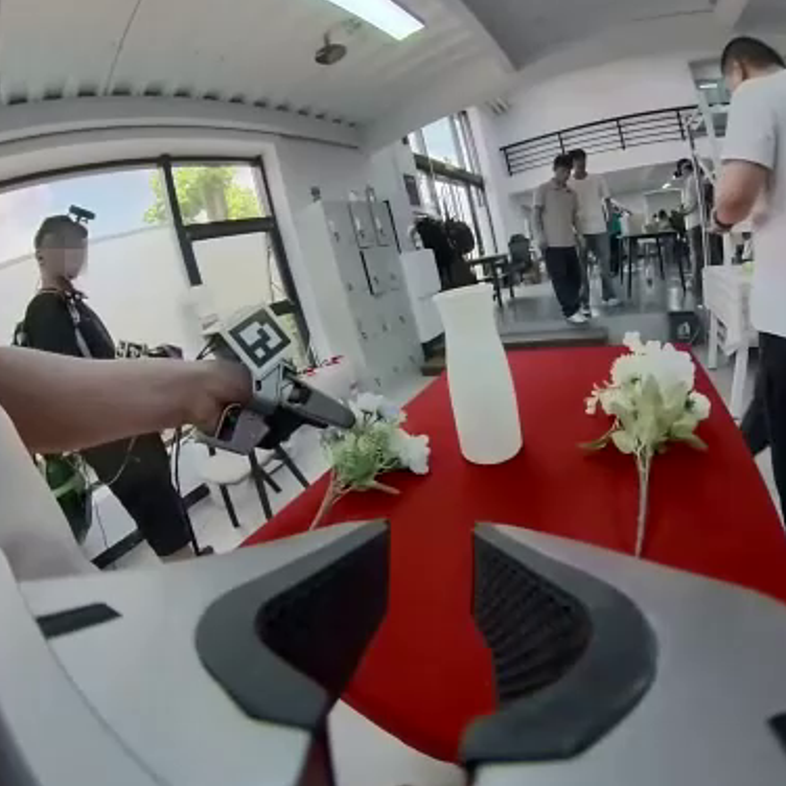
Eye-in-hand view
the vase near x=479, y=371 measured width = 8.2 centimetres
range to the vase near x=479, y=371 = 39.3 centimetres
